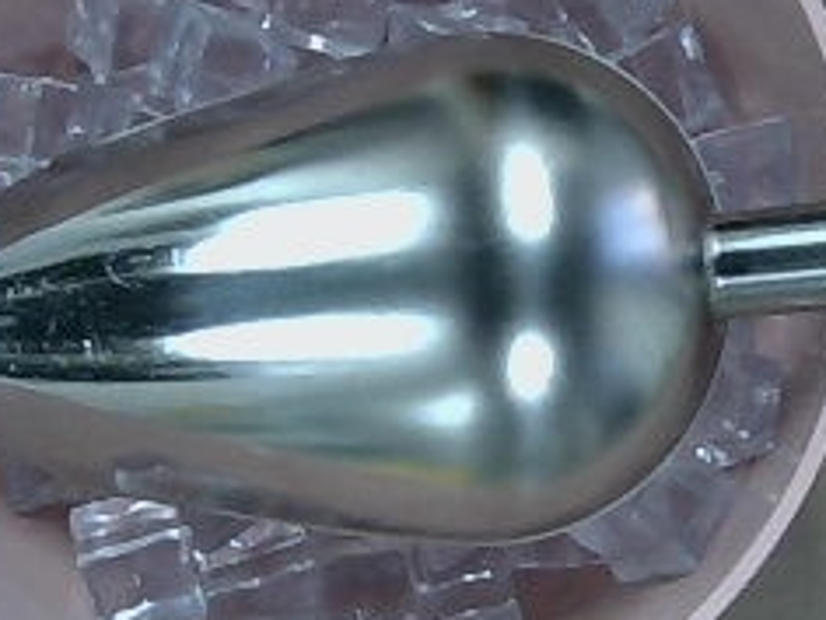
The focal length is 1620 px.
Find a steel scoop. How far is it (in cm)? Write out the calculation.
Location: (414, 292)
Edge pixels: (564, 48), (662, 457)
Size in the image = sqrt((662 - 564)^2 + (457 - 48)^2) = 421 px
Actual size: about 7.4 cm
Depth = focal length * actual size / size in the image = 1620 * 7.4 / 421 = 28.5 cm
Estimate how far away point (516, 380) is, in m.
0.279
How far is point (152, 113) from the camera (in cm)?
33.9
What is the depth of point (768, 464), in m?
0.306
